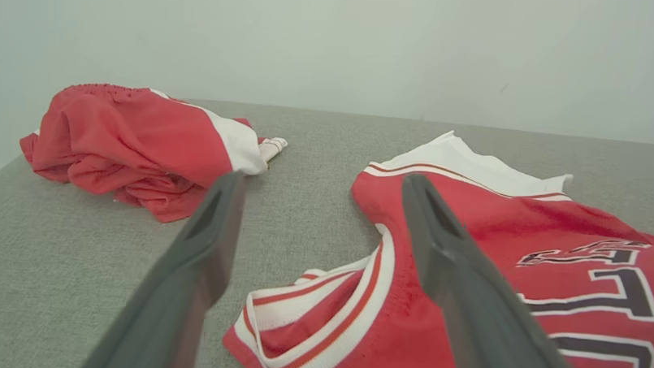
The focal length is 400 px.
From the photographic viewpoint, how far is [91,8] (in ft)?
1.899

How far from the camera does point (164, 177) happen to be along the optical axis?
0.262 m

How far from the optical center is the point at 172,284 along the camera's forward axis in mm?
73

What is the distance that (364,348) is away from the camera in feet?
0.563

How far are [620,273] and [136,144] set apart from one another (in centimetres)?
27.3

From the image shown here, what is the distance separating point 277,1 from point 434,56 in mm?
254

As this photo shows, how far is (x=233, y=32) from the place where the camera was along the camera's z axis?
59.5 cm

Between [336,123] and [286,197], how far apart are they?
6.08 inches

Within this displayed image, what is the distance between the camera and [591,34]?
58.9 cm

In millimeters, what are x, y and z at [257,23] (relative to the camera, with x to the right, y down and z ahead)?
(-106, -248, 588)

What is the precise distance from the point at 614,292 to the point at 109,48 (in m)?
0.701

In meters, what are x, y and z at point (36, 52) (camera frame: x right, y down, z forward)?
(-0.486, -0.220, 0.613)

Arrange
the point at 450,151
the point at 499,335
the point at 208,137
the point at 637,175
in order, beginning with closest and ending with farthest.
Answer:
the point at 499,335
the point at 208,137
the point at 450,151
the point at 637,175

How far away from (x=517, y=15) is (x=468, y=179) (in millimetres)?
409

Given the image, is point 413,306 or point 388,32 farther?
point 388,32

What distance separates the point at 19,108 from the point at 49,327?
64.7 centimetres

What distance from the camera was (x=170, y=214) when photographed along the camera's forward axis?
0.273 meters

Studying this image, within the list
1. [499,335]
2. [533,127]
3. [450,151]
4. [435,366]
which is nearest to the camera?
[499,335]

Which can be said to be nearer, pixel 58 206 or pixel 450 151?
pixel 58 206

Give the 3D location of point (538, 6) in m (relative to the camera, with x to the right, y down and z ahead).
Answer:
(0.309, -0.260, 0.571)

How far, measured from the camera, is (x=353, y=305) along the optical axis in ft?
0.623

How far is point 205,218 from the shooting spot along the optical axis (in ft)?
0.298

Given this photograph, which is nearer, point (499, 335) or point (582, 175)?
point (499, 335)
